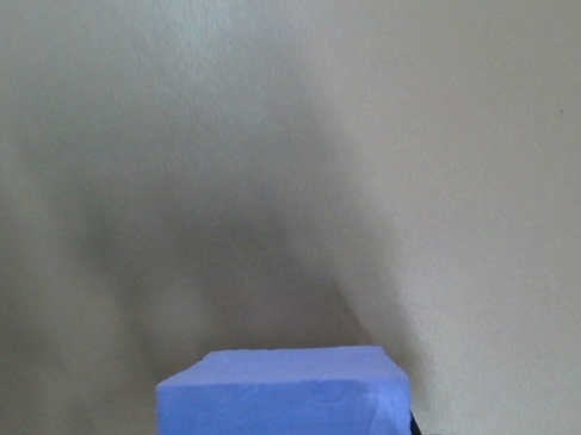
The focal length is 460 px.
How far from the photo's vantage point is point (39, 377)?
179mm

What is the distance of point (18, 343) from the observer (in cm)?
18.1

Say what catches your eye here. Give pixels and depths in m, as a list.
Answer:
- purple block [282,434]: 0.103 m

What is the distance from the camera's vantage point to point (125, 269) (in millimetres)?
184

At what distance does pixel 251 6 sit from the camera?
0.20 m

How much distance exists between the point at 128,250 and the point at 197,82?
0.07m

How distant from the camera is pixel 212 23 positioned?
0.20 metres

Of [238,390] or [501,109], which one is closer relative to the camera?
[238,390]

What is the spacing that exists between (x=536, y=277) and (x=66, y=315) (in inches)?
7.32

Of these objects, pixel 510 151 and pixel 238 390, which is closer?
pixel 238 390

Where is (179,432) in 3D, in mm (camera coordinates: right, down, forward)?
(-25, 49, 105)

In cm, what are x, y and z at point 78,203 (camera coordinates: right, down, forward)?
(-8.3, -0.5, 18.8)

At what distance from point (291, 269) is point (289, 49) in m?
0.09

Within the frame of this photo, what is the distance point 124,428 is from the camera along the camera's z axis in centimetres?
17.5

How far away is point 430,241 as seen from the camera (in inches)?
7.17

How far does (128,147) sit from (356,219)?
0.313ft

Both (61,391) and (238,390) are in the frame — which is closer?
(238,390)

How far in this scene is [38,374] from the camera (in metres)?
0.18
